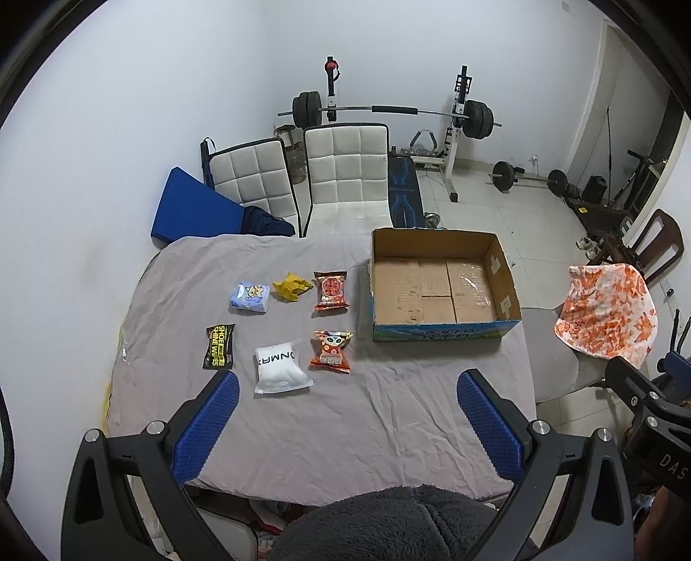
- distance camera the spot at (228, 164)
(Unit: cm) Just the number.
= 106.1
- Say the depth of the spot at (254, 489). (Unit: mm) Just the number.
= 430
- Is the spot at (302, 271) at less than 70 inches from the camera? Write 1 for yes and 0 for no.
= 1
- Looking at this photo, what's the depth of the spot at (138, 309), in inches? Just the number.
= 26.0
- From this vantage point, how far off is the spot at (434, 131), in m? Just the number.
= 1.952
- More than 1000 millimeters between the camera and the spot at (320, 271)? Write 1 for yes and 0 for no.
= 0
